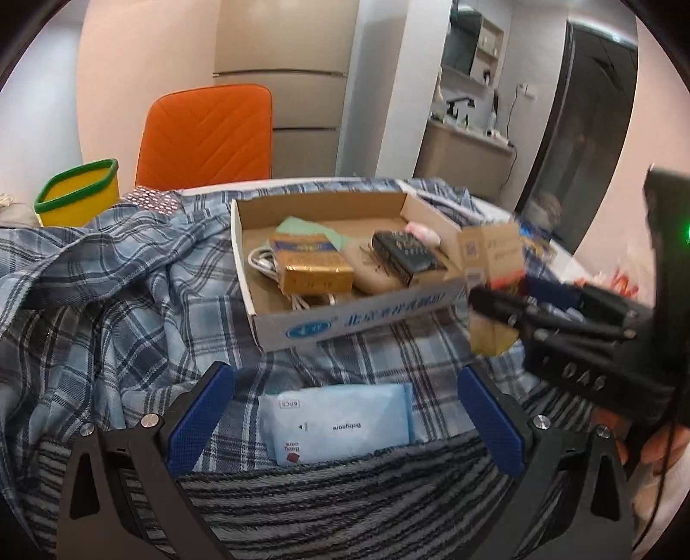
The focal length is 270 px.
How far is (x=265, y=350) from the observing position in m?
0.17

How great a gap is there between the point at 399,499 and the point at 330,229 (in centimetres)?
27.2

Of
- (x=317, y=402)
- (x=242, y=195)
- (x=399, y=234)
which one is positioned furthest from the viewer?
(x=242, y=195)

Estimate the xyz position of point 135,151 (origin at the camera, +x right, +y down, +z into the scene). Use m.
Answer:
(-1.196, -0.781, 1.011)

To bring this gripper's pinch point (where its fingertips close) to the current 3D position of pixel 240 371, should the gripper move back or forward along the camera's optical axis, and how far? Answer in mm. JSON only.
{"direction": "forward", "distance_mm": 26}

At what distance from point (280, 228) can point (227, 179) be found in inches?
14.43

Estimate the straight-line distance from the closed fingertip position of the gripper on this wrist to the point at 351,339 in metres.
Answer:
0.08

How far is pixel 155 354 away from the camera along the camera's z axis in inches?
6.28

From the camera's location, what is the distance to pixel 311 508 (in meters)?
0.09

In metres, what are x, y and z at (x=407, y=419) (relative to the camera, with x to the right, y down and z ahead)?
(0.036, 0.075, 0.134)

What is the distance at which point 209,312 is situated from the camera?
0.618 ft

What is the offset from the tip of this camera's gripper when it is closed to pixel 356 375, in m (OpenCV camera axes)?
(0.009, 0.027, 0.049)

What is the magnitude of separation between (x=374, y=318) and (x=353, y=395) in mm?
77

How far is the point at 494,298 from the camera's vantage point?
14.1cm

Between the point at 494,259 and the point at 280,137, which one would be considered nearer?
the point at 494,259

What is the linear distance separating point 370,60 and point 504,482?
1.63 meters

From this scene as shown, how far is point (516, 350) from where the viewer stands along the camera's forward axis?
0.22 m

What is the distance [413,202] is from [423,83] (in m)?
1.10

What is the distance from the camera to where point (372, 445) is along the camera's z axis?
0.12m

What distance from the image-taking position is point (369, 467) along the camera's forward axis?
0.10m

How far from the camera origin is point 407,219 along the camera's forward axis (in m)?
0.37

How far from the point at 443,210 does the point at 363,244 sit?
19.3cm

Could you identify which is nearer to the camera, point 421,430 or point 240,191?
point 421,430

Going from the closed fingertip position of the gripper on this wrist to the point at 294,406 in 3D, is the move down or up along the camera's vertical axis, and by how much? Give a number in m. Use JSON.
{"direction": "down", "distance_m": 0.026}

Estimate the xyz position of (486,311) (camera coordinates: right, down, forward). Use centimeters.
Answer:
(8.9, 1.5, 14.8)

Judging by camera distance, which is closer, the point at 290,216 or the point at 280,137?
the point at 290,216

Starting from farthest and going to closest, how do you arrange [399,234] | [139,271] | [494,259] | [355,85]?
[355,85] → [399,234] → [139,271] → [494,259]
